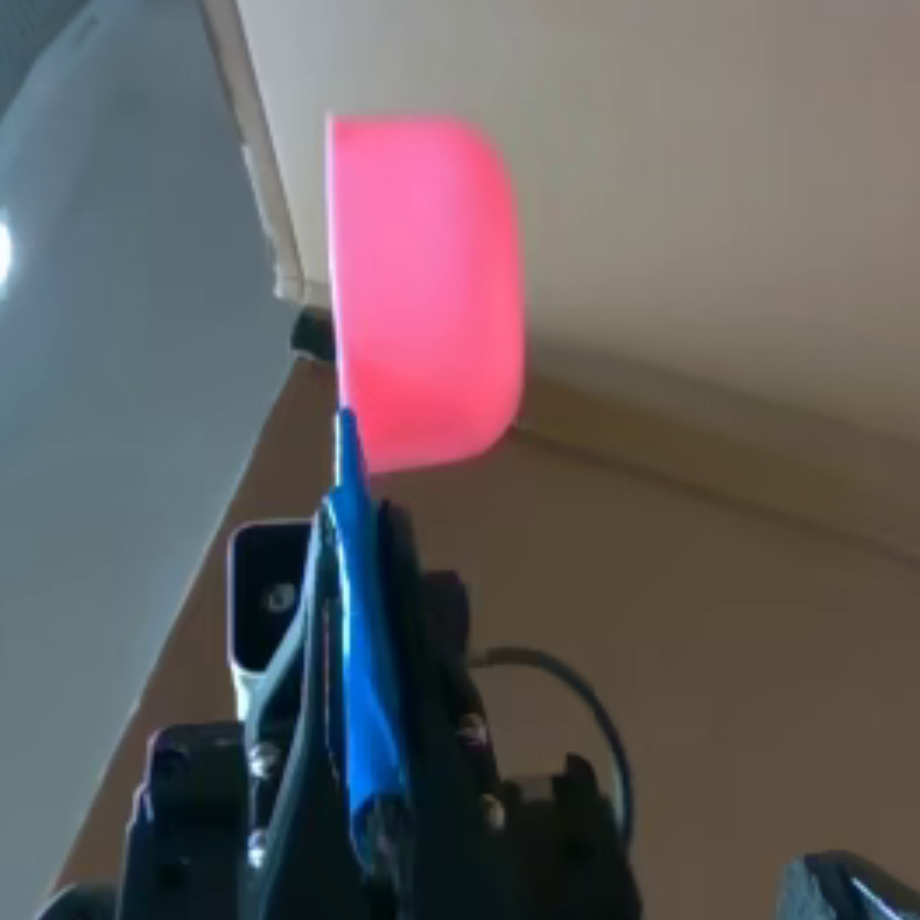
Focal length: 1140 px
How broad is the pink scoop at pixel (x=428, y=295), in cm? around 3.5 cm
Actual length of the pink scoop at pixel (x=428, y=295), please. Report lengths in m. around 0.066 m
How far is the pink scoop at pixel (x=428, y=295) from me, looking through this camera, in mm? around 204 mm
